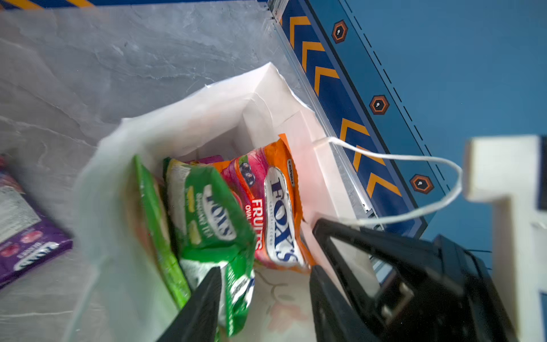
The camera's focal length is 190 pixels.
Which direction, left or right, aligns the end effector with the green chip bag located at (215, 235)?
Left.
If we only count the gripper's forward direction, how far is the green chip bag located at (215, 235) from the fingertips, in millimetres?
~46mm.
